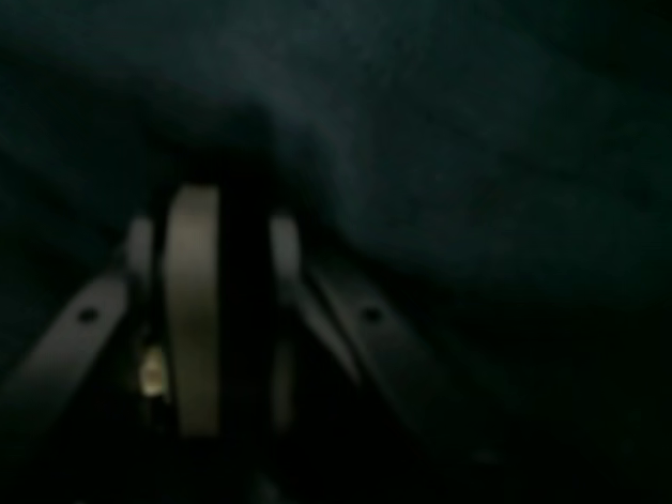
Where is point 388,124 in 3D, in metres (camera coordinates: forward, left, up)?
(0.100, -0.008, 0.021)

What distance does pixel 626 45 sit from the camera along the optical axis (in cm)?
10.8

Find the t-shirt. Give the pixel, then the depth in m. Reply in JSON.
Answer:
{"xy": [401, 87], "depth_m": 0.100}

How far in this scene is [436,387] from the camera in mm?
69

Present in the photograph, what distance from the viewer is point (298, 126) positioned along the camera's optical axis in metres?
0.10

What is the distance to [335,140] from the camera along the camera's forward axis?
0.10 m

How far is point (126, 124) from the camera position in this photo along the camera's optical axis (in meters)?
0.10

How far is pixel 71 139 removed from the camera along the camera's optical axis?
107 millimetres

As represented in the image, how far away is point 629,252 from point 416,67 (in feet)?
0.16

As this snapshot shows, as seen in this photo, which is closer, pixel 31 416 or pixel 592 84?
pixel 31 416

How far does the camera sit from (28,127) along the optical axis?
0.349 feet

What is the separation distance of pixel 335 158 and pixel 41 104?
0.06 meters

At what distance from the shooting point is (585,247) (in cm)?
10.8

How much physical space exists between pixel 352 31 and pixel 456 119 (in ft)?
0.07

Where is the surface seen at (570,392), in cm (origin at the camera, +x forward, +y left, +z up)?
(10.7, -3.9, -2.4)

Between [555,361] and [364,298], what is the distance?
42 mm
